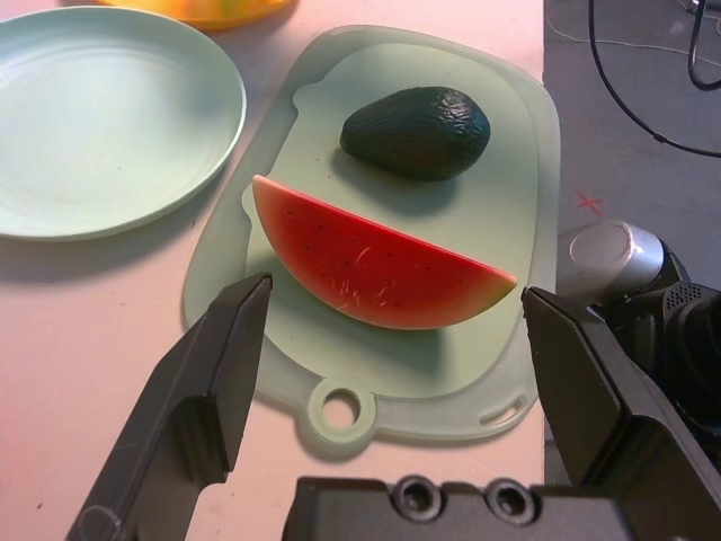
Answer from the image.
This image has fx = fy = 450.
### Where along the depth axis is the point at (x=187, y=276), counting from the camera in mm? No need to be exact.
around 234 mm

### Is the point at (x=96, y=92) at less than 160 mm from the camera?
nope

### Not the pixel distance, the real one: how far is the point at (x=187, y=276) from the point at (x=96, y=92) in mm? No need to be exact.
around 167 mm

